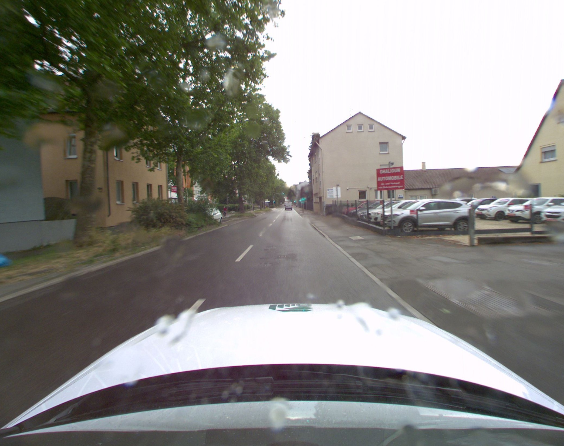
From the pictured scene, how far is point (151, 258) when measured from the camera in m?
8.26

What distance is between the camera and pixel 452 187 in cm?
3365

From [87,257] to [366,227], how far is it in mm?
12142

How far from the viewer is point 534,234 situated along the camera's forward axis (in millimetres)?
10959

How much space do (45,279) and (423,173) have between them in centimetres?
4165

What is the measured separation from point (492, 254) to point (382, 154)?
2770 cm

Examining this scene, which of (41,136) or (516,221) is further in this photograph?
(516,221)

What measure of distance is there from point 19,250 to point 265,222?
635 inches

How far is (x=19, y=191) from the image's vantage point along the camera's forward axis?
37.9 feet

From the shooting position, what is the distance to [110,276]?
618 centimetres

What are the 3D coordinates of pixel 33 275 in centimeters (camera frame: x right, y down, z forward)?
(-551, 113, 602)

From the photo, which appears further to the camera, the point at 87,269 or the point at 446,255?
the point at 446,255

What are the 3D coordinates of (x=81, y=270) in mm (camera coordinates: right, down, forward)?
(-4762, 1086, 6418)

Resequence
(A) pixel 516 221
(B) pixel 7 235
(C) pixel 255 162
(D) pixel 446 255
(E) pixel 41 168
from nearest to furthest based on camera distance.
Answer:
(D) pixel 446 255 → (B) pixel 7 235 → (E) pixel 41 168 → (A) pixel 516 221 → (C) pixel 255 162

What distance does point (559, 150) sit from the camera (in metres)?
19.7

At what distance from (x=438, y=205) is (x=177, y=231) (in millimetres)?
12891

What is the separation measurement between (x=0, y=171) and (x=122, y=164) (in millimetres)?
8039

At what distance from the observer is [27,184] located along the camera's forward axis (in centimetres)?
1187

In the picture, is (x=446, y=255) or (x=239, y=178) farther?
(x=239, y=178)

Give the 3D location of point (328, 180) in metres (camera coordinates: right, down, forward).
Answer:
(5.96, -5.37, 32.69)

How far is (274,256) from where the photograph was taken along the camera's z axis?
8142 millimetres

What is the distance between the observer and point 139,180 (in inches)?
815

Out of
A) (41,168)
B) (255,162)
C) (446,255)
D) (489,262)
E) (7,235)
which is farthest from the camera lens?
(255,162)
